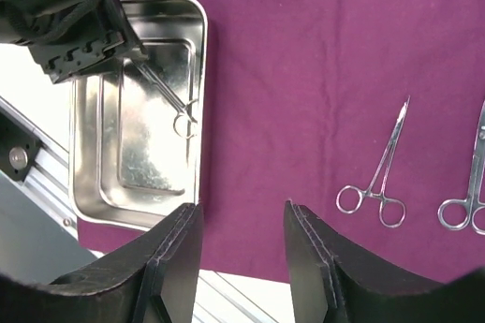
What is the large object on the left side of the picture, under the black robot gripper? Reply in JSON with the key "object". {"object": "metal tray"}
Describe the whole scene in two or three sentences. A purple cloth covers much of a light surface, with shiny scissor-like instruments lying on its right side. On the left, a black robot gripper holds a similar instrument over a silver metal tray. The dark fingers of the camera's own gripper reach in from the bottom edge.
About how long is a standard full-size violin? About 60 centimetres
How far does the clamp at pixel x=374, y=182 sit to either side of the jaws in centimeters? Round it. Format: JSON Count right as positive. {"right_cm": 13}
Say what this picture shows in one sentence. A black robot gripper holds a scissor-like metal tool over a metal tray, with more tools lying on a purple cloth nearby.
